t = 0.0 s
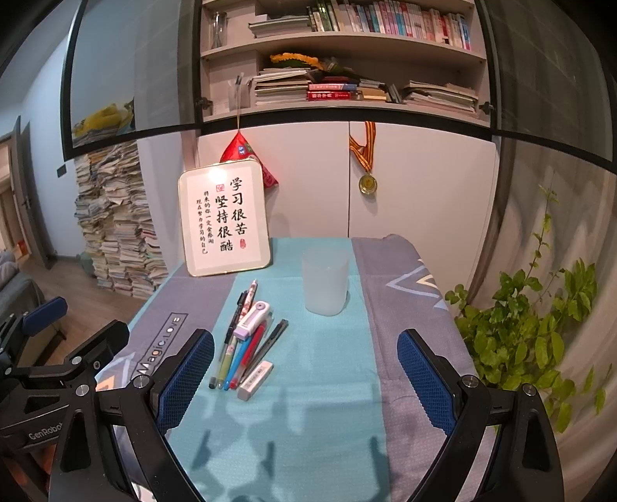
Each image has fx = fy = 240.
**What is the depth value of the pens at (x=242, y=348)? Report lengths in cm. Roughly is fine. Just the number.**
31

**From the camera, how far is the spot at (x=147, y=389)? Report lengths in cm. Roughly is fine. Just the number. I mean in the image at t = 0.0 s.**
6

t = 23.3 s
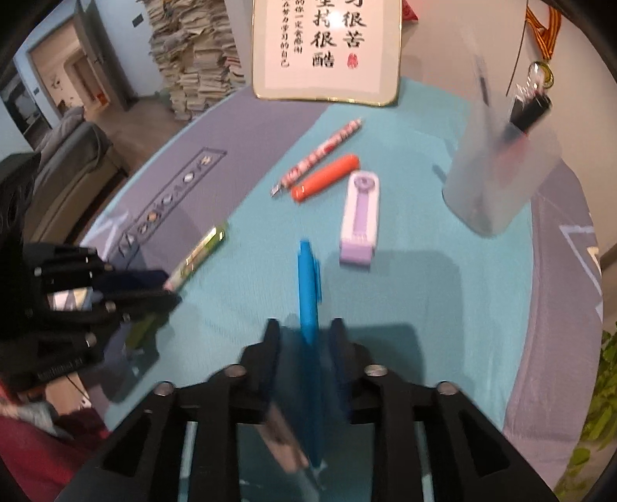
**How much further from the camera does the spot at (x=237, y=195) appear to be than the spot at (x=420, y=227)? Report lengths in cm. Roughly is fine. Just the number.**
3

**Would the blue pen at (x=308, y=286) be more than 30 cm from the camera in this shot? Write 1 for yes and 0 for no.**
0

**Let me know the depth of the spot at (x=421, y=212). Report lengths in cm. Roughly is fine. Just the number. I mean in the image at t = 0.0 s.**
74

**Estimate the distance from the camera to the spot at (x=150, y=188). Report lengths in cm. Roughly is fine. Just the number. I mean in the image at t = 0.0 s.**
75

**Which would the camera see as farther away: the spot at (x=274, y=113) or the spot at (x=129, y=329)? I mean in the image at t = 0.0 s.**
spot at (x=274, y=113)

